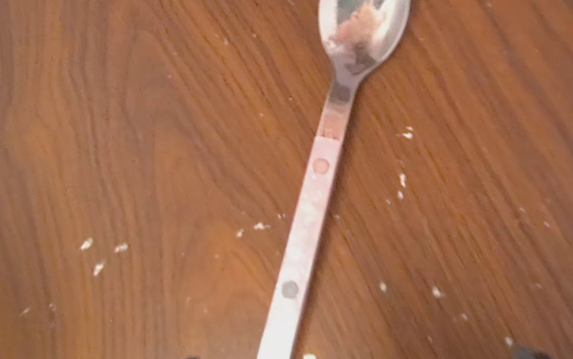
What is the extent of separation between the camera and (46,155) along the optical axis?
236mm

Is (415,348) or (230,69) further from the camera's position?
(230,69)

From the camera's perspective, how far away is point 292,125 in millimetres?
212

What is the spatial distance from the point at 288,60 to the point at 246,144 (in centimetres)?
4.3

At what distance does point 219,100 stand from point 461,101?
0.111 m

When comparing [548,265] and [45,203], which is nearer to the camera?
[548,265]

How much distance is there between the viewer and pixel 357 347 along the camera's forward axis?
0.184 metres

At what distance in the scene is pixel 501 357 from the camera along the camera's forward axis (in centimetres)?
17.3

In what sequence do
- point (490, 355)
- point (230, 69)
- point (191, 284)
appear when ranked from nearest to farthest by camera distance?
point (490, 355)
point (191, 284)
point (230, 69)

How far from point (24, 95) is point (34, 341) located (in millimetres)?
112

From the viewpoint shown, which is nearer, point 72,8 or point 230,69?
point 230,69

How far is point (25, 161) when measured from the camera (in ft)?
0.780

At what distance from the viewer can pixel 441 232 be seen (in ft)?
0.615

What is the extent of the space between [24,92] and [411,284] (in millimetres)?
209

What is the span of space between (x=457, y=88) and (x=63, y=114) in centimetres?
19.0

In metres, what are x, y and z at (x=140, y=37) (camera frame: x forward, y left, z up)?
(0.243, 0.074, 0.070)

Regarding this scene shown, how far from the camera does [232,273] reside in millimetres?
201

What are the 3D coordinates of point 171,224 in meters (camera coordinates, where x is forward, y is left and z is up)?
(0.212, 0.048, -0.017)

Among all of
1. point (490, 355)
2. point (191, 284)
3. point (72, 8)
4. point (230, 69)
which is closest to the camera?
point (490, 355)

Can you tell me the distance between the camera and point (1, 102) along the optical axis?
0.820ft

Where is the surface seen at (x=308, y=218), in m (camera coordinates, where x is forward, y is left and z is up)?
(0.191, -0.010, -0.014)

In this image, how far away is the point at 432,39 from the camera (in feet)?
0.683

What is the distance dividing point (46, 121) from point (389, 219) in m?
0.172
